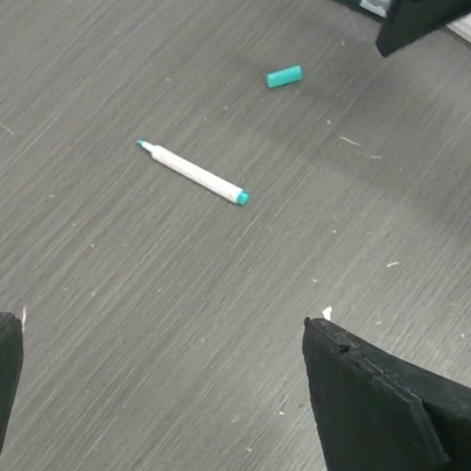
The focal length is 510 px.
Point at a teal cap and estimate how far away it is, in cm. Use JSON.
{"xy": [281, 77], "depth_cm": 44.7}
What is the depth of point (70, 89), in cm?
48.1
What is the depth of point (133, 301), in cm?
40.4
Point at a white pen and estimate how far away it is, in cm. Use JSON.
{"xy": [168, 159], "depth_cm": 43.6}
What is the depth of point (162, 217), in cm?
42.5
